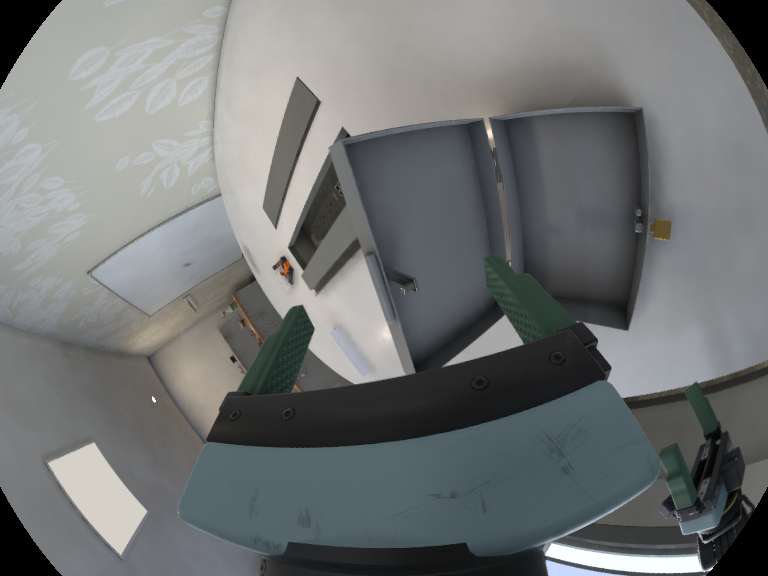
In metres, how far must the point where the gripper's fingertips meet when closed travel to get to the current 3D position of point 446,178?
0.165

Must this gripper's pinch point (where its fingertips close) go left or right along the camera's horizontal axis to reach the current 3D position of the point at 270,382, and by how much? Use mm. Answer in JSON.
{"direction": "left", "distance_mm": 55}

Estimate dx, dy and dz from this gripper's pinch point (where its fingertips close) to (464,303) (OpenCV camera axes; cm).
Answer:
(9.5, 1.5, 16.2)

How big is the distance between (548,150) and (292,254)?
846 millimetres

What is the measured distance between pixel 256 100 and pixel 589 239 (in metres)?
0.856

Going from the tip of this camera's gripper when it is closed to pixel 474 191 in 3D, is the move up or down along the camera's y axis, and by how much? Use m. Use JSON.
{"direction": "up", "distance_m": 0.117}

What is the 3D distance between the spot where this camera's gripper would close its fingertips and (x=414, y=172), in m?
0.140

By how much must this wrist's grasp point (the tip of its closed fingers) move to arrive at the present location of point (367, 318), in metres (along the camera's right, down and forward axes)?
(-0.054, 0.084, 0.598)

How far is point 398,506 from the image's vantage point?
34mm

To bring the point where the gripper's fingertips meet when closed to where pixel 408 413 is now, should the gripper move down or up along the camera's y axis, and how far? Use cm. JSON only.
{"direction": "down", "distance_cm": 2.4}

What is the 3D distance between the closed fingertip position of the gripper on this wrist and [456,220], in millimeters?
161

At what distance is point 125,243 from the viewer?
976mm

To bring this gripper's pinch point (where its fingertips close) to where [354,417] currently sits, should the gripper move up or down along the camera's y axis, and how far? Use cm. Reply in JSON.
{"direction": "down", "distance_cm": 2.6}

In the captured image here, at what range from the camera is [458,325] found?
0.320 metres

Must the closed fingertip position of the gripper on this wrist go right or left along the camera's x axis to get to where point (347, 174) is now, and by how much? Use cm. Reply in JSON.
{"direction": "left", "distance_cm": 3.3}

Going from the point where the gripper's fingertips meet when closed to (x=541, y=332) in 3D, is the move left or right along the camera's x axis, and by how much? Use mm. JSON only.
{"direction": "right", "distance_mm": 50}

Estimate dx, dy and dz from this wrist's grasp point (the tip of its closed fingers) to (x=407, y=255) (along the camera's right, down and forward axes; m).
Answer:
(0.017, -0.036, 0.098)

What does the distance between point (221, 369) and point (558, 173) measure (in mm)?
4118

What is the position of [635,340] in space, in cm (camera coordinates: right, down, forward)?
(36.8, 7.7, 24.9)

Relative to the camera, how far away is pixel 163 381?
8.653 feet
